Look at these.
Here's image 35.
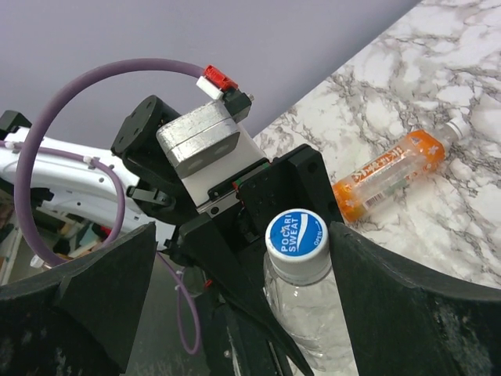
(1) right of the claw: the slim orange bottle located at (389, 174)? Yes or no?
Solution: yes
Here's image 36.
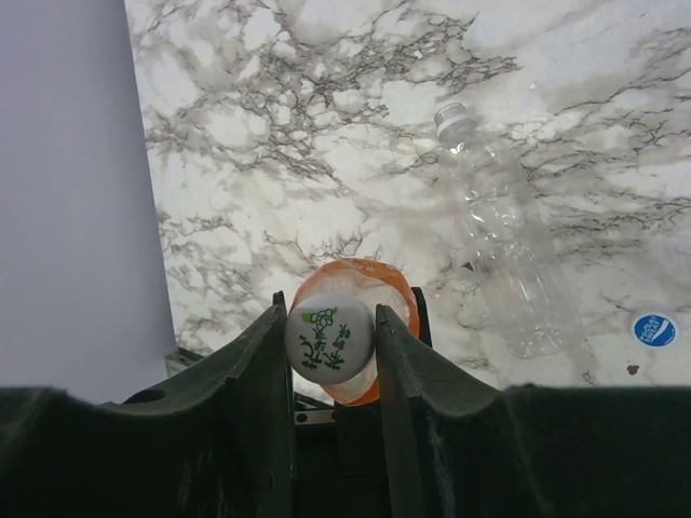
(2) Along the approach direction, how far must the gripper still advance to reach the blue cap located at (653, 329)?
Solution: about 7.9 cm
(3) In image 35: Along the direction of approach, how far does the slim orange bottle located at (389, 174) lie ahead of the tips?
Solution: about 22.7 cm
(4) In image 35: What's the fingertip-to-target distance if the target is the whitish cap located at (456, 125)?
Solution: about 42.5 cm
